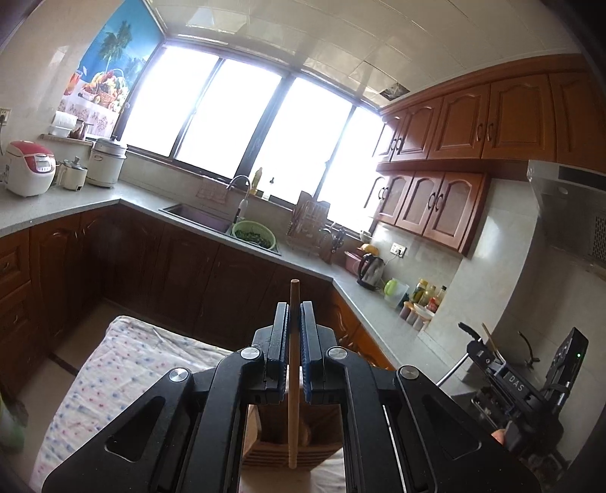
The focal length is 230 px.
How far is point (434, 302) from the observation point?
1.15 m

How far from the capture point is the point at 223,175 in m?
1.90

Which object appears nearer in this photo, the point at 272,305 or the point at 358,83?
the point at 272,305

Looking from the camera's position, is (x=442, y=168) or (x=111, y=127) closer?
(x=442, y=168)

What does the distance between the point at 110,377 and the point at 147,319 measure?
1.29 meters

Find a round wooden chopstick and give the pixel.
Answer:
(292, 379)

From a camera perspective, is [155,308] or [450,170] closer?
[450,170]

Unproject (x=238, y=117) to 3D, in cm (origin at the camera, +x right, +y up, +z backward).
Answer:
(-46.5, 115.7, -179.6)

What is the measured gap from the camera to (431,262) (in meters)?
1.36

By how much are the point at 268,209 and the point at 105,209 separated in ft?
3.94

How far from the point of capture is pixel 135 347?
390 mm

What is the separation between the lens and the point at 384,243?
6.456ft

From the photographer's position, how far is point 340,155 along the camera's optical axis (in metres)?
2.02

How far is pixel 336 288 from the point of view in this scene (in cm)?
134.9

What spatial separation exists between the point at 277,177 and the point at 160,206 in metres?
1.03

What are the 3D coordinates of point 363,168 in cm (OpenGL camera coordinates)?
(67.8, 76.4, -205.7)

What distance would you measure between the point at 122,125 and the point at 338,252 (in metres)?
2.33

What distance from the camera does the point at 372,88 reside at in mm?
1553
